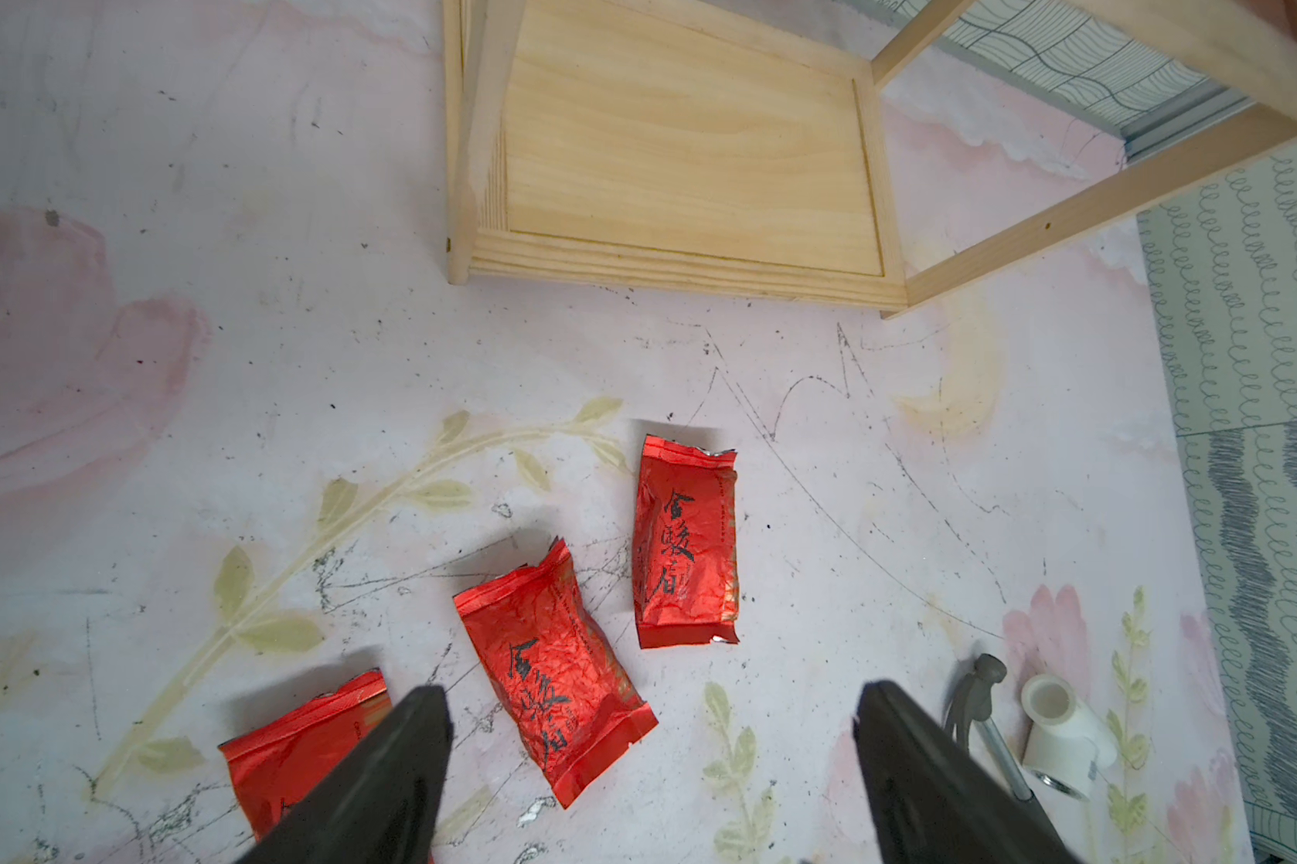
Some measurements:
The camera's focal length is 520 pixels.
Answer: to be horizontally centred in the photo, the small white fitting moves left.
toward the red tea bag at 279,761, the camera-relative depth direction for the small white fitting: closer
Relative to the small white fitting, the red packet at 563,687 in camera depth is closer.
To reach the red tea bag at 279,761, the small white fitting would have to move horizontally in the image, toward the left.
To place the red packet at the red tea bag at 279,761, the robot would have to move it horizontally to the left in the image.
